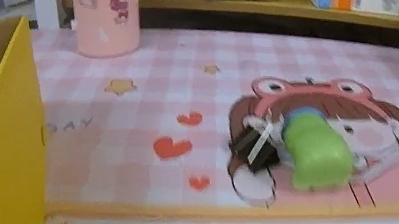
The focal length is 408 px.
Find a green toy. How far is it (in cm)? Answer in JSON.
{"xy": [317, 152], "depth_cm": 30.4}
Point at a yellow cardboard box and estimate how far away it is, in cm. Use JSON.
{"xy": [9, 124], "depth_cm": 20.7}
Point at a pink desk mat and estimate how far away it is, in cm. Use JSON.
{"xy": [139, 81], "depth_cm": 44.4}
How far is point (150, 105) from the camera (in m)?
0.404
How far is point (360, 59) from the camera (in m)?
0.541
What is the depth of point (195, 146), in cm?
35.8
